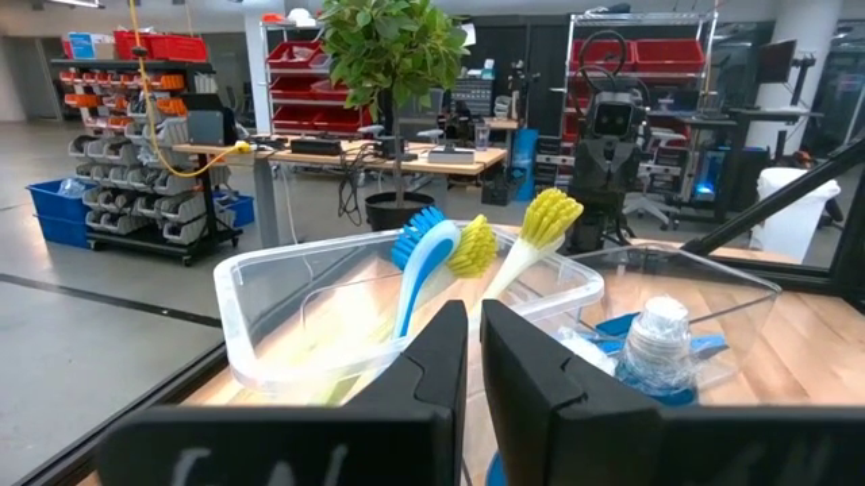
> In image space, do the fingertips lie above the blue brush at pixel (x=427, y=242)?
No
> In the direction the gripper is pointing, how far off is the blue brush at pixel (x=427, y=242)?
Approximately 10 inches
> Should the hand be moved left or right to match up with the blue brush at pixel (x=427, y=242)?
Left
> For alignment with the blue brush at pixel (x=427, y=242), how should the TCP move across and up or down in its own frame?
1 inch to the left and 3 inches down
